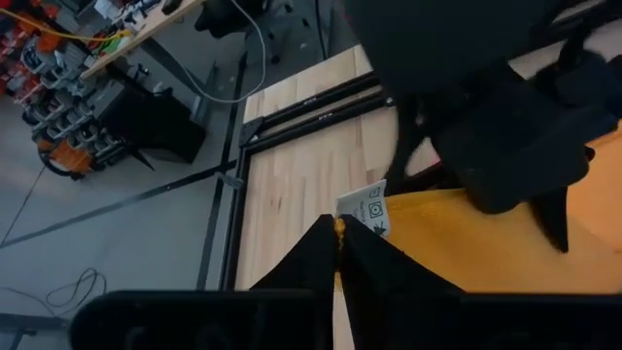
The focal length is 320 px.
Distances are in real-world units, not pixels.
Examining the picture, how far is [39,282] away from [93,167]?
1.095m

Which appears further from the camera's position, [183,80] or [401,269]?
[183,80]

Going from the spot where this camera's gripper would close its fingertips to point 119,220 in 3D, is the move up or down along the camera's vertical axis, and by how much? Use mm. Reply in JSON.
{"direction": "down", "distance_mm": 321}

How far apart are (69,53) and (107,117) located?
689 millimetres

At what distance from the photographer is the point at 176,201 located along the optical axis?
2.221 meters

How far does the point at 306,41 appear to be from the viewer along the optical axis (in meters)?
2.304

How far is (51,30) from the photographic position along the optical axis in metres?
2.026

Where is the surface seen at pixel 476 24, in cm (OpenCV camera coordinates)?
(5.3, -4.9, 10.0)

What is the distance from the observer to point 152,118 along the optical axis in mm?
2112

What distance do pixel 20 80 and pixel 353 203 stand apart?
10.308 feet

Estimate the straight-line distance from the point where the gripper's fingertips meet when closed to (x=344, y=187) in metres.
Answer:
0.396

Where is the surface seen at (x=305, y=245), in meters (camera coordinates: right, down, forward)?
(-0.002, 0.017, 0.080)

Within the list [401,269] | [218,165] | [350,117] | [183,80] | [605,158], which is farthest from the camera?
[183,80]

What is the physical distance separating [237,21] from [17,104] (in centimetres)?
204.9

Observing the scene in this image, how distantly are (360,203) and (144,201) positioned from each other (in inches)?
105.83

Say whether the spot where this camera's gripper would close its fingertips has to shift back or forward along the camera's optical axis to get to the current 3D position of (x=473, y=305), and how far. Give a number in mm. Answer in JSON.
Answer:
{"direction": "back", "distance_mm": 75}

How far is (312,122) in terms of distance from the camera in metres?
0.594

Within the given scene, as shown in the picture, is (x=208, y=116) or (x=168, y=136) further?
(x=208, y=116)

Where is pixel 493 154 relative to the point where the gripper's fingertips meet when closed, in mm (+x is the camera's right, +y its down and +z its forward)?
(69, -30, 28)

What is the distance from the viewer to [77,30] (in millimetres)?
2168

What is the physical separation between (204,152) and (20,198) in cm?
313.9

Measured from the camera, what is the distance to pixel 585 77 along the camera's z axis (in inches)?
5.02

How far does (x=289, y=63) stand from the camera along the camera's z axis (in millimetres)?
2288

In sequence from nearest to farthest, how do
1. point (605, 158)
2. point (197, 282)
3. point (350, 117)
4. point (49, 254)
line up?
point (605, 158)
point (350, 117)
point (197, 282)
point (49, 254)

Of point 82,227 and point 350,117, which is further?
point 82,227

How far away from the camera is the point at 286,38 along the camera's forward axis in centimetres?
247.9

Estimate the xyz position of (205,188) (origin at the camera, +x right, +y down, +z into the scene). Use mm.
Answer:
(-729, 69, 2127)
